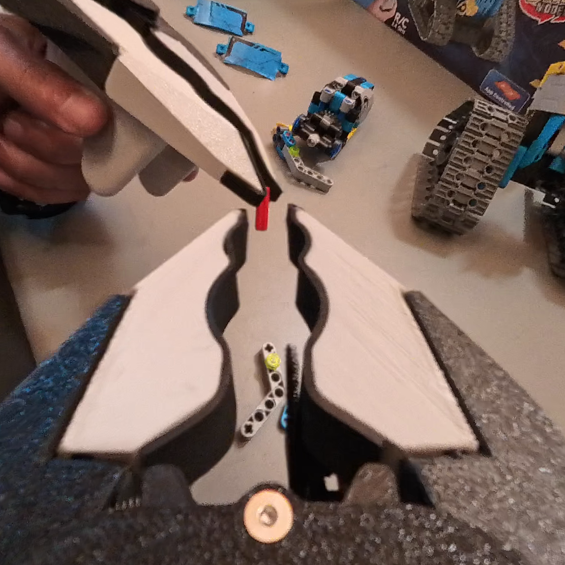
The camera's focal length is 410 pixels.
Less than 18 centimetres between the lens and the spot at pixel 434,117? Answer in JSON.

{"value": false}

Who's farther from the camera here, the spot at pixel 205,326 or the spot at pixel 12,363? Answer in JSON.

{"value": "spot at pixel 12,363"}

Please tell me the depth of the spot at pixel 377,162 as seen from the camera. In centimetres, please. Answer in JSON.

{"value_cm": 35.0}

